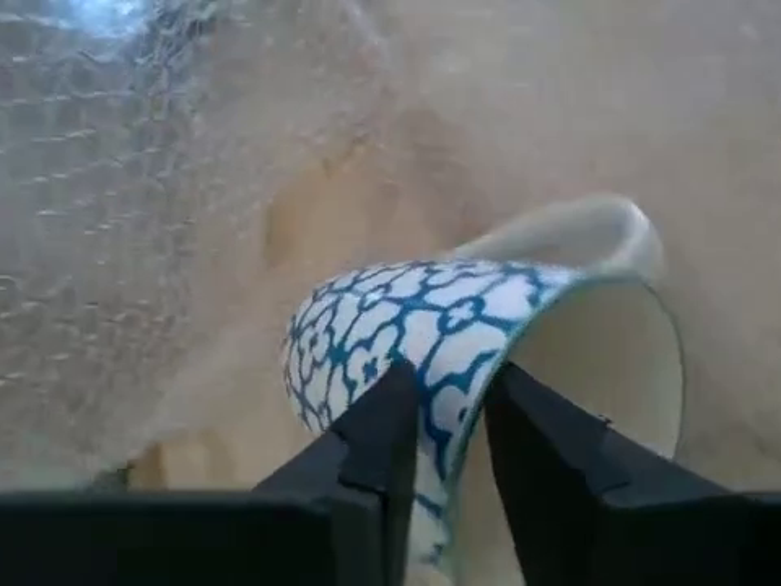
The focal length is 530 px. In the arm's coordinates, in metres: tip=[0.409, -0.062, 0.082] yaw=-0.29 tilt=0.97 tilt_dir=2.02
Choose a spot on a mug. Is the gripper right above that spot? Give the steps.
Mug: pixel (451, 352)
Spot straight below the gripper: (611, 411)
Gap right in the image ≈ 0.011 m (measured in the arm's xy plane; from this camera angle, the point appears left of the landing spot)
Gap up in the image ≈ 0.003 m
Image right, in the arm's axes = (cos(yaw), sin(yaw)) = (cos(-0.29), sin(-0.29)) = (0.958, -0.286)
Image up, in the arm's axes = (-sin(yaw), cos(yaw)) = (0.286, 0.958)
Move = gap right · image right + gap up · image up = 0.011 · (0.958, -0.286) + 0.003 · (0.286, 0.958) = (0.011, 0.000) m
New position = tip + move = (0.409, -0.062) + (0.011, 0.000) = (0.420, -0.062) m
Length of the move = √(0.011² + 0.000²) = 0.011 m
Lined up (within 0.02 m)? 0.011 < 0.02, so yes
